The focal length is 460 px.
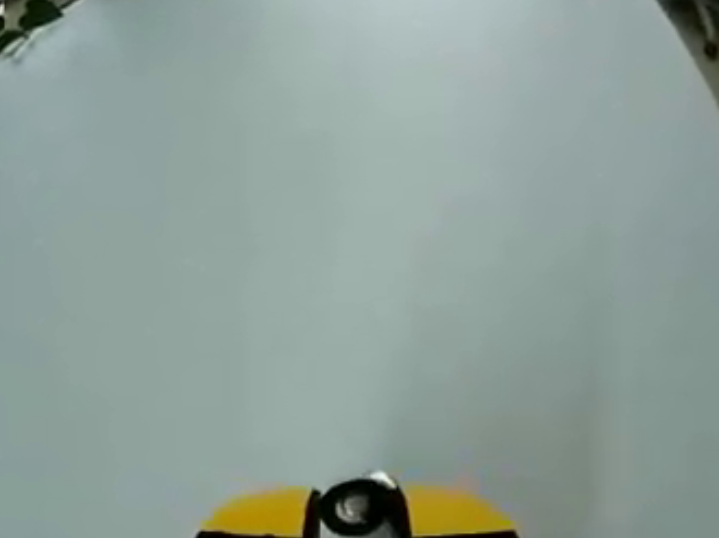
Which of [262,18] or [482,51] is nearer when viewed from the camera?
[482,51]

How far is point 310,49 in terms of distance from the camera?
0.306 meters

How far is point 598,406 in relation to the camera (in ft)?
0.564

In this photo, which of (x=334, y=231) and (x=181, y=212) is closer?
(x=334, y=231)

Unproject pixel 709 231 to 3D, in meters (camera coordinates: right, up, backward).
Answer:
(0.192, 0.022, -0.200)

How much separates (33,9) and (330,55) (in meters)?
0.430

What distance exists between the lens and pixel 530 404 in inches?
6.98

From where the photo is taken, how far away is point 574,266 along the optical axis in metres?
0.202

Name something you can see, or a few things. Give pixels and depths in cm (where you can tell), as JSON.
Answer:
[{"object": "small metal ring", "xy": [360, 506]}, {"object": "white table", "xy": [319, 188], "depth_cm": 24.3}]

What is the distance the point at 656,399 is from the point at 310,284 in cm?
17.0

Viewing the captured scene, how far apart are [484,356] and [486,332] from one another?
11mm

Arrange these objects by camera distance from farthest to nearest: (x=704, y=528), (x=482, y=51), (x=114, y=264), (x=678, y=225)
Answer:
1. (x=482, y=51)
2. (x=114, y=264)
3. (x=678, y=225)
4. (x=704, y=528)

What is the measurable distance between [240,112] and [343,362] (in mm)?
181

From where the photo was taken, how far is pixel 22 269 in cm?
25.2

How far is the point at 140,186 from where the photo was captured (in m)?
0.266

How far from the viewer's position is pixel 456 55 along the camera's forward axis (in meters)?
0.282

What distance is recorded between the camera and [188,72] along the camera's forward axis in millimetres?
317

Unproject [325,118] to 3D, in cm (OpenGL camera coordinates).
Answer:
(-2.0, 9.1, -26.8)
